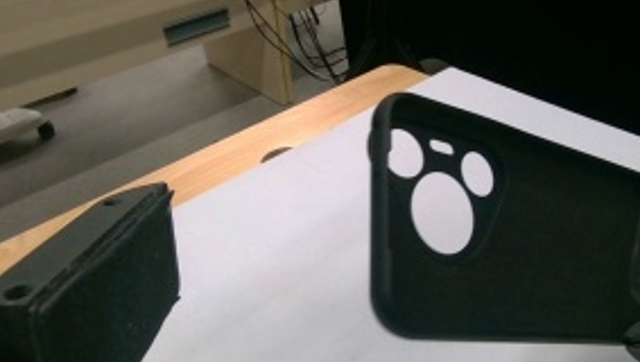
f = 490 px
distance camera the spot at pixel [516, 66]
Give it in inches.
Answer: 49.6 in
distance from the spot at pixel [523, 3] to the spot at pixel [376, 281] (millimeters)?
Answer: 1240 mm
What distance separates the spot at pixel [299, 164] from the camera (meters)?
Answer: 0.473 m
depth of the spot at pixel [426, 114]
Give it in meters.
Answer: 0.166 m
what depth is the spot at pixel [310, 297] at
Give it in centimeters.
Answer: 34.7 cm
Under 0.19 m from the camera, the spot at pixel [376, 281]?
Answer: yes
